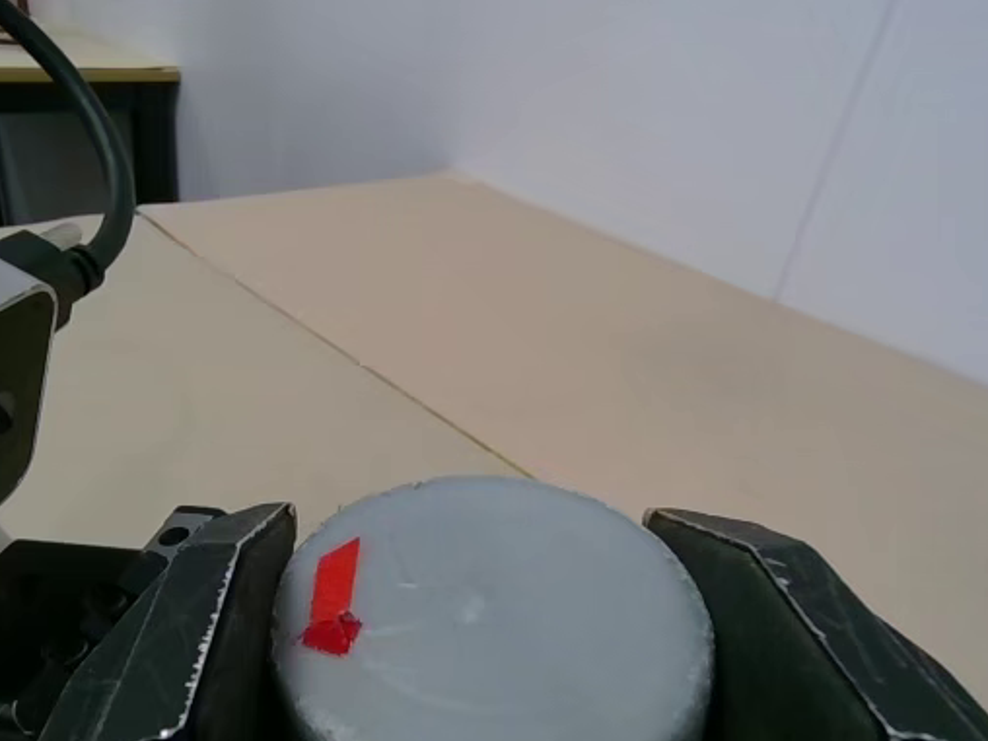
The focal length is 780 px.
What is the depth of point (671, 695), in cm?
7.2
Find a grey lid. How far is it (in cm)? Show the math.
Location: (510, 710)
Edge pixels: (277, 668), (710, 668)
Apparent size = 710 - 277 = 433 px
True size ~ 4.2 cm
Depth = focal length * true size / apparent size = 780 * 4.2 / 433 = 7.6 cm
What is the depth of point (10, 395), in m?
0.11
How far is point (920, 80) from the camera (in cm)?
54.8
